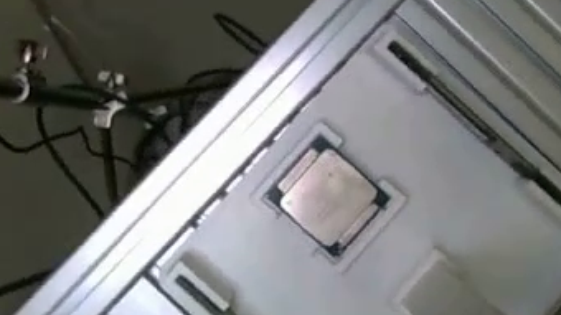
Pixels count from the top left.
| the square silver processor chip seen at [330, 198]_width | 5.2 cm |
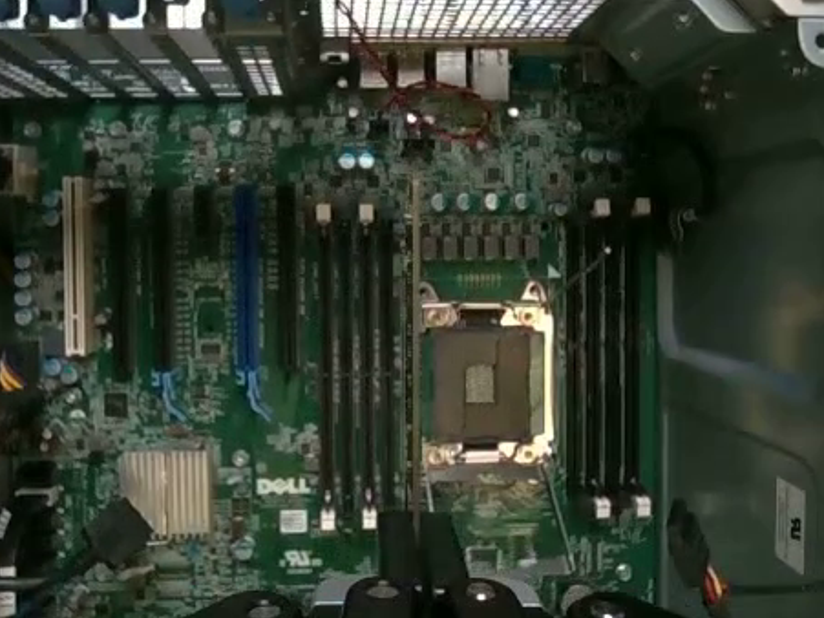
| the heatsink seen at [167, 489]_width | 4.4 cm |
